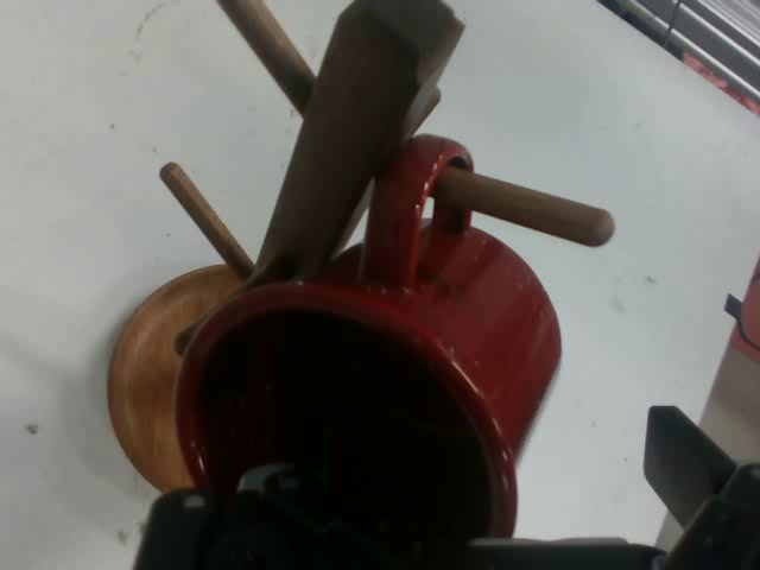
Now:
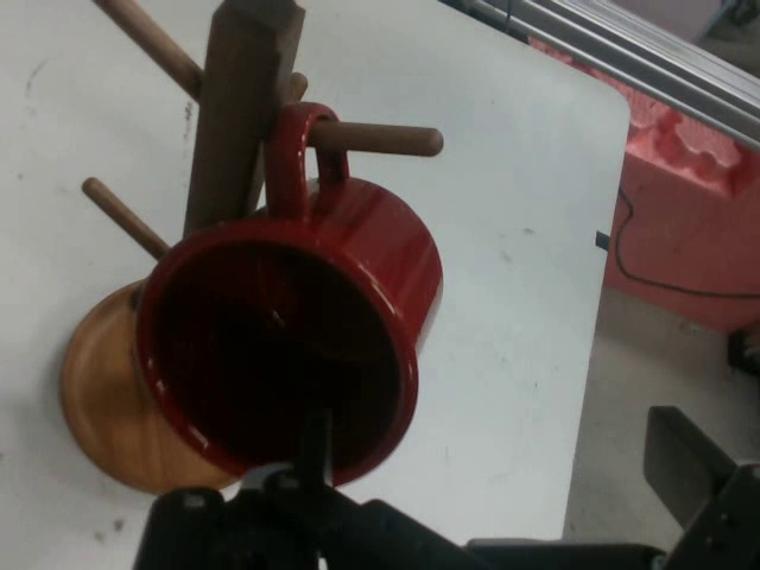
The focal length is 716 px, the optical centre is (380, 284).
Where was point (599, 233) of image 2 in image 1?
[730, 296]
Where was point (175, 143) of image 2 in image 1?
[280, 117]
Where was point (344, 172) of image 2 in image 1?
[465, 224]
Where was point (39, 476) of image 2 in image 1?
[71, 460]
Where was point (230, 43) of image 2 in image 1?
[356, 56]
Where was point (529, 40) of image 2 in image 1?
[683, 57]
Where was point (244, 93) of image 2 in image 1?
[361, 120]
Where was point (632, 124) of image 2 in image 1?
out of view
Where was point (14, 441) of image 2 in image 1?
[53, 416]
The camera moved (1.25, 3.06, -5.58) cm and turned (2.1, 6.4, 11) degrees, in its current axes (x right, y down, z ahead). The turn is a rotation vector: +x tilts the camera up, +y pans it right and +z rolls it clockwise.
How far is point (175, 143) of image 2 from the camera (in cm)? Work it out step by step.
Same point in image 1: (280, 117)
Lens distortion: small
With the camera's turn undone = (280, 117) rotated by (-2.1, -6.4, -11) degrees = (170, 171)
Parallax in y = 171 - 143 = 28 px
Pixels from centre = 171 - 284 = -113 px
Depth = (focal length * move down - pixels from centre * move ahead) / parallax = (716 * 3.06 - (-113) * (-5.58)) / 28 = (2190.96 - 630.54) / 28 = 1560.42 / 28 = 55.7 cm
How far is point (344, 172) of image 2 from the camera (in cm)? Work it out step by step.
Same point in image 1: (465, 224)
Lens distortion: small
With the camera's turn undone = (465, 224) rotated by (-2.1, -6.4, -11) degrees = (375, 243)
Parallax in y = 243 - 172 = 71 px
Pixels from centre = 243 - 284 = -41 px
Depth = (focal length * move down - pixels from centre * move ahead) / parallax = (716 * 3.06 - (-41) * (-5.58)) / 71 = (2190.96 - 228.78) / 71 = 1962.18 / 71 = 27.6 cm
